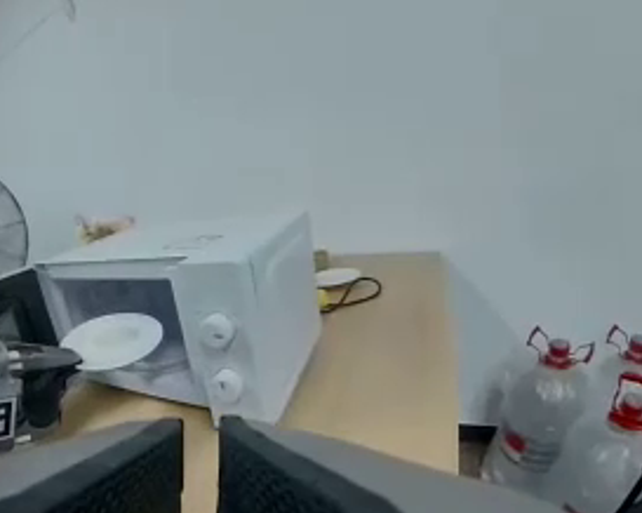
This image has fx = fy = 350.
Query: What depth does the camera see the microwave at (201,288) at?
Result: 38.6 centimeters
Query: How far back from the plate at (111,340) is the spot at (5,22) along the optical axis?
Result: 91.4 centimeters
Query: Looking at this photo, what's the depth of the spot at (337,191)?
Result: 117.2 centimeters
